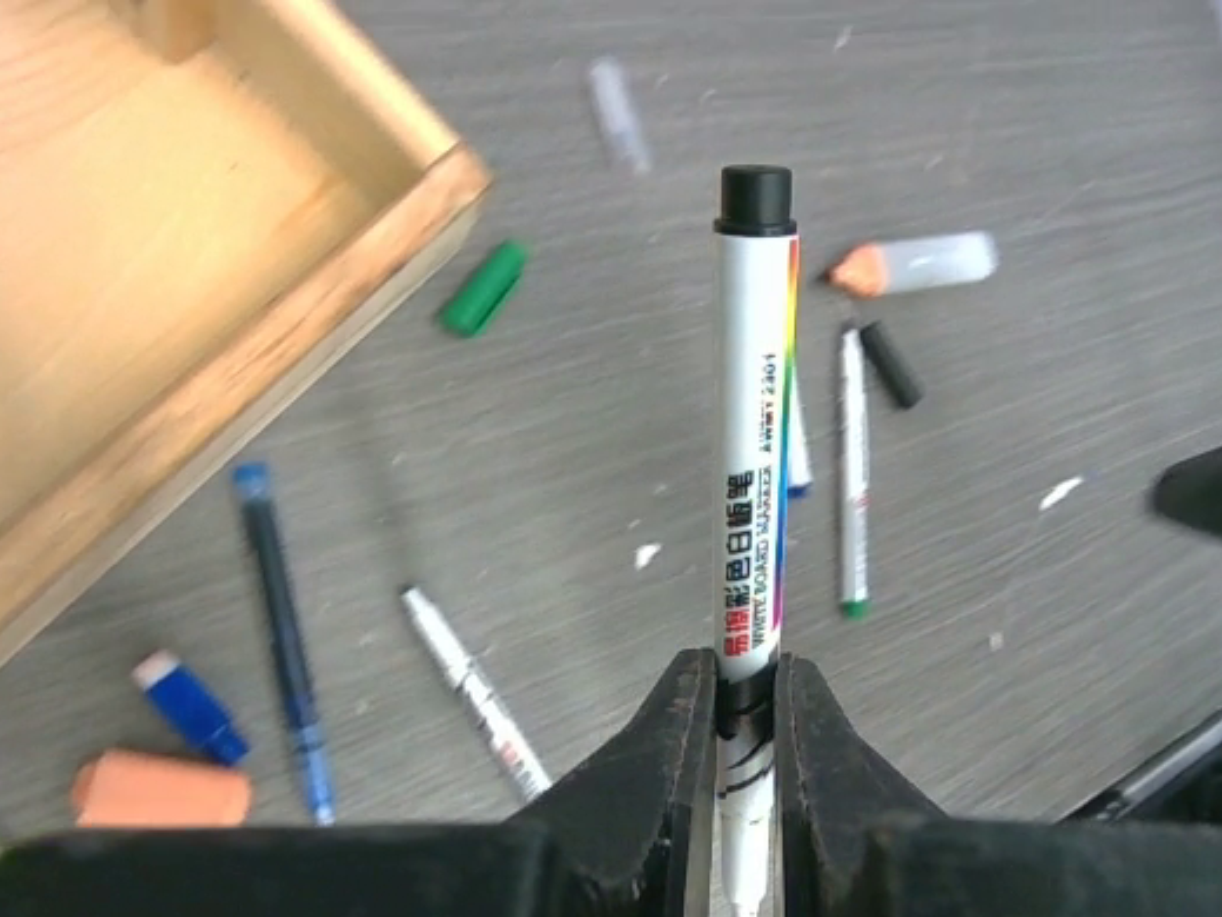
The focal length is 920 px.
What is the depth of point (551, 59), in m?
0.36
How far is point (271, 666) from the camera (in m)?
0.29
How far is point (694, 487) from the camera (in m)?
0.38
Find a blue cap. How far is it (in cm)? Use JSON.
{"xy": [182, 699], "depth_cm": 27.1}
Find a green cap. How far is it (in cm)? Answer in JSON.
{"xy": [475, 304], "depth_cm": 32.8}
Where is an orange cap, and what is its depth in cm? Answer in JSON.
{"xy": [861, 276], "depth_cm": 41.3}
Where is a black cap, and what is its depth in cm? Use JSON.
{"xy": [753, 189], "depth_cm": 11.0}
